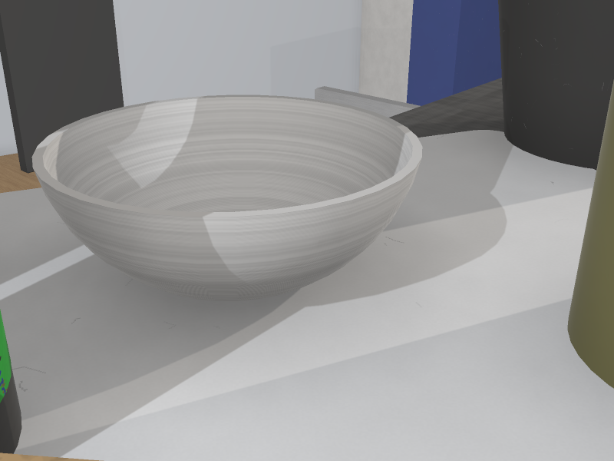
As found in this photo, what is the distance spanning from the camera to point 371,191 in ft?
0.60

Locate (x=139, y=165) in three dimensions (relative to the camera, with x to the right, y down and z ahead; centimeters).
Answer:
(-6.2, -2.4, 26.0)

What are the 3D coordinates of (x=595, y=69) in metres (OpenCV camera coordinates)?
(0.126, -0.070, 0.305)

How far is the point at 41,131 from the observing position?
285.8cm

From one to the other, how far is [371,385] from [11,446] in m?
0.09

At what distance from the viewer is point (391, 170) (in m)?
0.24

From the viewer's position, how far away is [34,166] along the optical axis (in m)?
0.20

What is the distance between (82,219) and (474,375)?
0.362ft

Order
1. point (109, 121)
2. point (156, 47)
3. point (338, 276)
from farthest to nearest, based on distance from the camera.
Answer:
point (156, 47) > point (109, 121) > point (338, 276)

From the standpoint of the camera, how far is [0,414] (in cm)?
14.9

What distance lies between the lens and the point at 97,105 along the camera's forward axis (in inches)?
119.01

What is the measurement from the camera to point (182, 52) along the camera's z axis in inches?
132.43

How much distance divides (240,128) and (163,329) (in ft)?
0.34

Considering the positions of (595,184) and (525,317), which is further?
(525,317)

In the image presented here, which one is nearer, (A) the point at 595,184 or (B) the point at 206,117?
(A) the point at 595,184

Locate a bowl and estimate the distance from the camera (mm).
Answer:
(229,176), 274 mm

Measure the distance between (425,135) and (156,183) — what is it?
0.17 m

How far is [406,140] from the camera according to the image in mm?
230
